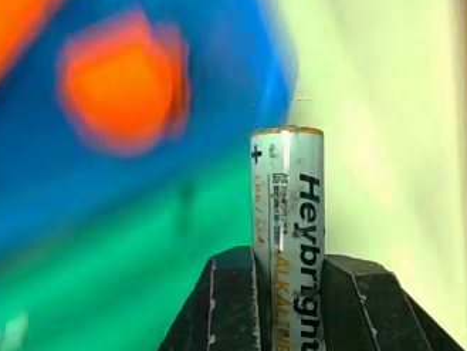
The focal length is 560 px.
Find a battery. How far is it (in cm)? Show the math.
Location: (287, 256)
Edges: (260, 260), (323, 259)
Size in the image = √((323 − 260)² + (260 − 259)²) = 63 px
Actual size ≈ 1.2 cm
Depth = focal length × actual size / size in the image = 560 × 1.2 / 63 = 10.7 cm
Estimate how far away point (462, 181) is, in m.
0.273
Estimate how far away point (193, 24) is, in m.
0.204
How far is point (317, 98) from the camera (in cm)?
24.0
